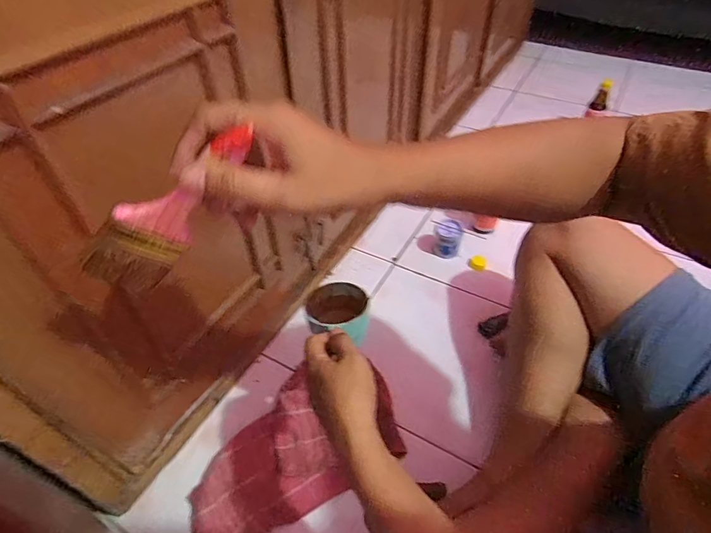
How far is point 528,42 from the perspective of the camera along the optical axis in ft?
5.556

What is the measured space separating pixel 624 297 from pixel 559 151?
34.5cm

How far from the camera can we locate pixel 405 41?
3.223 ft

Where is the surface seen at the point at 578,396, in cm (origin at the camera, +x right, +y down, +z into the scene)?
(30.2, 17.7, 59.0)

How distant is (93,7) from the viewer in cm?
34.3

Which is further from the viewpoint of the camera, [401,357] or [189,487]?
[401,357]

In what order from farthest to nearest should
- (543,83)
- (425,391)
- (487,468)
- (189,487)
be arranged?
(543,83) > (425,391) > (189,487) > (487,468)

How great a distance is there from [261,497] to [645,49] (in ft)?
6.331

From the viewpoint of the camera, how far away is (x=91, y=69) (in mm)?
365

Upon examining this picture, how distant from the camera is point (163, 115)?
1.414 feet

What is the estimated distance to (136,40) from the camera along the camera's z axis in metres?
0.385

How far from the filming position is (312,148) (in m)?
0.277

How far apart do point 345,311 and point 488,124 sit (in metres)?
1.094

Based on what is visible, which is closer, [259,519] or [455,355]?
[259,519]

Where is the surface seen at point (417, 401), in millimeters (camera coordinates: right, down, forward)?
(99, 217, 694)

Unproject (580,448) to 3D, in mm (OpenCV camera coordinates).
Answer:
(290, 235, 560)

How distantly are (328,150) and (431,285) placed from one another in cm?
59.7

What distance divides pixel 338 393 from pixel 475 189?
8.57 inches

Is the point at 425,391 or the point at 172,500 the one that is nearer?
the point at 172,500

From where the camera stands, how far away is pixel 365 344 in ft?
2.425

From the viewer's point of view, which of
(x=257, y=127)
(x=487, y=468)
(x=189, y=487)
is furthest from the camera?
(x=189, y=487)

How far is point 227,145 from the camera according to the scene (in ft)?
0.870

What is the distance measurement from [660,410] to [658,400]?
0.040 ft
